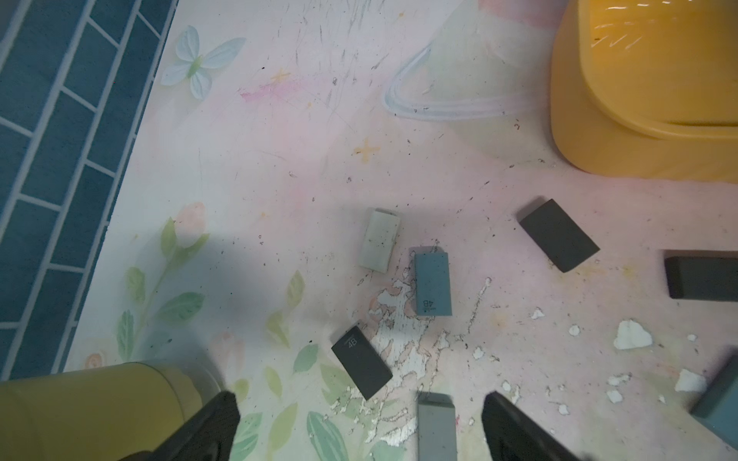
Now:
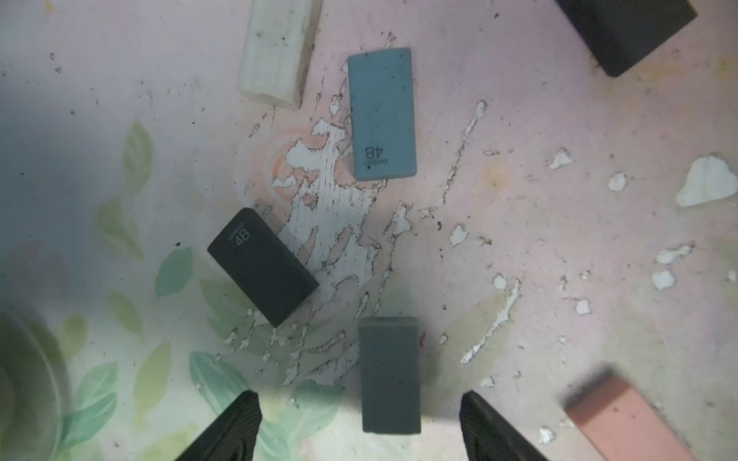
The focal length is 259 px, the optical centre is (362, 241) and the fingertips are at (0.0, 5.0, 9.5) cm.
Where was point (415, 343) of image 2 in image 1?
[453, 421]
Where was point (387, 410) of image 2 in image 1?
out of view
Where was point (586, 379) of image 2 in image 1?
out of view
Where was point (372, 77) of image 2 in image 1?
[427, 265]
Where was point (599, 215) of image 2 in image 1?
[565, 349]
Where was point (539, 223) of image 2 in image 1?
[528, 350]
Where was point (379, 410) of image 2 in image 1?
out of view
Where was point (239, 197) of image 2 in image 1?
[348, 317]
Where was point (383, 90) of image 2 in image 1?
[433, 272]
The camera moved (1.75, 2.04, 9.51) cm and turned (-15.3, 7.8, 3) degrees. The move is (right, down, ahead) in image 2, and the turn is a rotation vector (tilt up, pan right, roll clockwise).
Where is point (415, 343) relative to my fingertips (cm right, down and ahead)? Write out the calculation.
Match in image 1: (453, 421)
Lens distortion: small, but non-square pixels can throw off triangulation
Depth by eye ≈ 10.2 cm
Right of the camera ≈ 2.1 cm
Down from the camera ≈ 3.8 cm
Offset = (right, down, depth) − fingertips = (2.1, 3.8, 10.2) − (0.0, 5.0, 9.5) = (2.1, -1.2, 0.7) cm
Is that point where the fingertips would close? maybe
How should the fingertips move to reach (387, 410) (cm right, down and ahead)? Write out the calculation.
Match in image 1: out of view, so can't triangulate
Depth by eye ≈ 10.5 cm
Right of the camera ≈ 1.0 cm
Down from the camera ≈ 6.4 cm
Offset = (right, down, depth) − fingertips = (1.0, 6.4, 10.5) − (0.0, 5.0, 9.5) = (1.0, 1.4, 1.0) cm
Is that point where the fingertips would close? maybe
